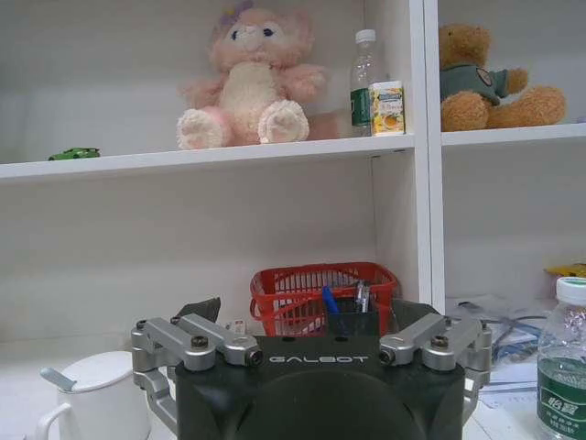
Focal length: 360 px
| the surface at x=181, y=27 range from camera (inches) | 27.1 |
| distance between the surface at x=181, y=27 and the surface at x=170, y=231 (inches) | 15.8 |
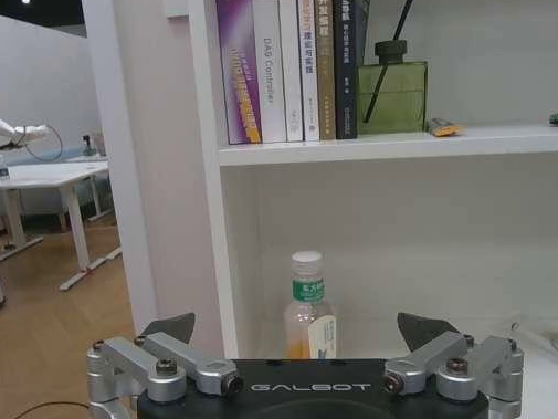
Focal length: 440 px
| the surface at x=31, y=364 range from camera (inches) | 80.2 |
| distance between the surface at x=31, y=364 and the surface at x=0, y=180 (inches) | 58.7 |
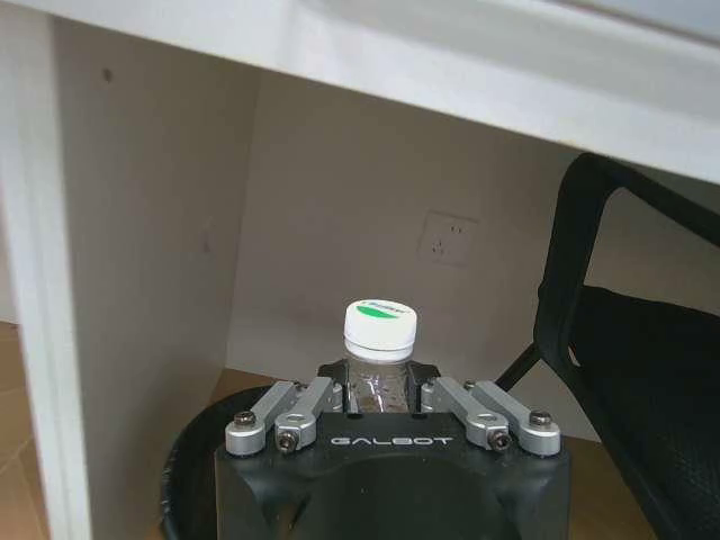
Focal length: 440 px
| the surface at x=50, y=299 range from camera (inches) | 9.7 |
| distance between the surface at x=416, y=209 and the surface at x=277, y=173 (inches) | 8.6 |
